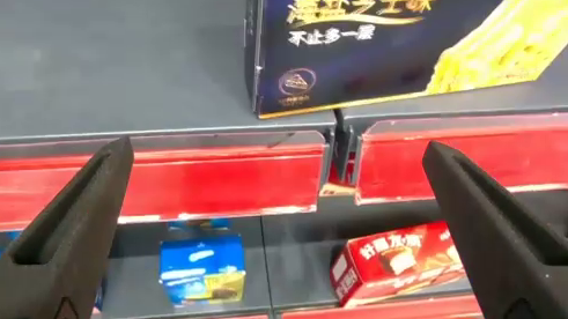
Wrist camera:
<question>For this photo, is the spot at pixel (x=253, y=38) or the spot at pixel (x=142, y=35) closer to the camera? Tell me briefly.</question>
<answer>The spot at pixel (x=253, y=38), I think.</answer>
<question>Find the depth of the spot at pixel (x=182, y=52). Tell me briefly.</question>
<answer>Maybe 20.9 cm.</answer>
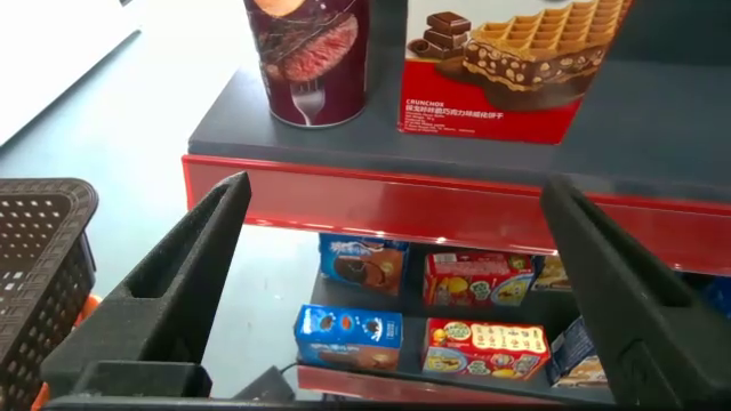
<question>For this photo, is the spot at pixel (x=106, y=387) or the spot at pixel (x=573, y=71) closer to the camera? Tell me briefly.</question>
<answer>The spot at pixel (x=106, y=387), I think.</answer>
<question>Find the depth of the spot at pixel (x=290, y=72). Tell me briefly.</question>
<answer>Maybe 20.9 cm.</answer>
